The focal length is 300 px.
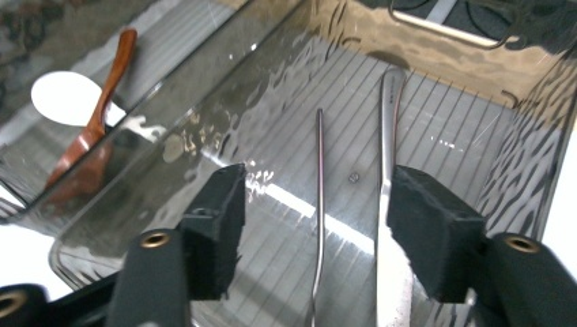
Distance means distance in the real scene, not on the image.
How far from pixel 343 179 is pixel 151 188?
119 mm

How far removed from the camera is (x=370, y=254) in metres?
0.177

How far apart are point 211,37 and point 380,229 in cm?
15.2

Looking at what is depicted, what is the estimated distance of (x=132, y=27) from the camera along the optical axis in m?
0.296

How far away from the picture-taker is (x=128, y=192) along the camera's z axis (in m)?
0.132

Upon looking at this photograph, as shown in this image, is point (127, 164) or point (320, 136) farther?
point (320, 136)

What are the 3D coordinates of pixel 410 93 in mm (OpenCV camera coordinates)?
(97, -56, 232)

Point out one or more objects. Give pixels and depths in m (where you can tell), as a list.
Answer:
- flat metal utensil (387, 177)
- thin metal rod (321, 206): 0.193 m

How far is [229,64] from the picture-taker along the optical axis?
0.194m

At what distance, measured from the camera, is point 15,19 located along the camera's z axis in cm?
22.5

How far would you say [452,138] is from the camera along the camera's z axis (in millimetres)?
211

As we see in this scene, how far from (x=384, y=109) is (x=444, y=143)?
0.049 m

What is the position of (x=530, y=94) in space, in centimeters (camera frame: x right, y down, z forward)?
(16.9, -4.9, 20.4)

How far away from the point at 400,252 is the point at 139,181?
0.146 meters

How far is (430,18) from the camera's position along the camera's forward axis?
0.218 metres

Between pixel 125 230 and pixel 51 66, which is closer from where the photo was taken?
pixel 125 230

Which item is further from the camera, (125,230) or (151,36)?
(151,36)

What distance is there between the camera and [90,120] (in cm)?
22.0
